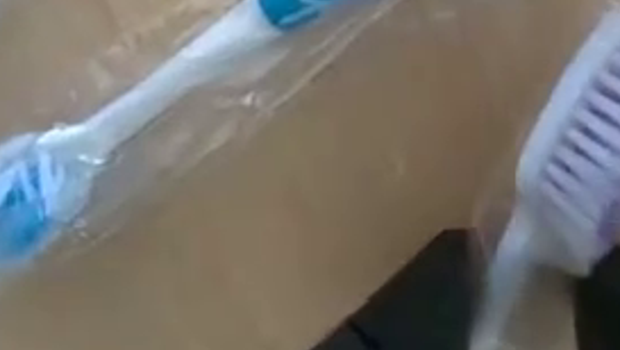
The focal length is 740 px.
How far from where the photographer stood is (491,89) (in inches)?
3.72

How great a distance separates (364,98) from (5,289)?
0.061m

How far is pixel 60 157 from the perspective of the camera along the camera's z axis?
0.104 meters

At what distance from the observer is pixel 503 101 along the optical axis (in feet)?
0.310

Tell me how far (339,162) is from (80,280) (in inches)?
1.68

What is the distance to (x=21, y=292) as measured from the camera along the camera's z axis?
0.388ft

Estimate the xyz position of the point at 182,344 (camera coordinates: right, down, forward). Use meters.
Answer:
(-0.018, 0.025, 0.115)

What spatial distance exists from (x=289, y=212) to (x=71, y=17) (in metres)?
0.039

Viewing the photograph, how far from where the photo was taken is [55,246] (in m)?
0.112

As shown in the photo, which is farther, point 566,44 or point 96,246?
point 96,246

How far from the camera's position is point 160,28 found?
100 mm

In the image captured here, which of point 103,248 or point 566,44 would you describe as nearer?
point 566,44

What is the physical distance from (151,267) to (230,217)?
0.014m

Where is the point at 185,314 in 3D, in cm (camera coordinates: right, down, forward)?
(-1.7, 2.0, 11.3)

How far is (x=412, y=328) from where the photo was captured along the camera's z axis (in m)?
0.073

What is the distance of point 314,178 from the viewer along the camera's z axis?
103 millimetres

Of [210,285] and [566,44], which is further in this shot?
[210,285]

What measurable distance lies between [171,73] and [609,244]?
6.1 cm

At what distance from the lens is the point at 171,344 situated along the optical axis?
0.115 m

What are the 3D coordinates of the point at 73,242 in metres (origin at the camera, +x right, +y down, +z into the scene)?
(-0.033, 0.009, 0.114)

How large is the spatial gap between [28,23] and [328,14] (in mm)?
40
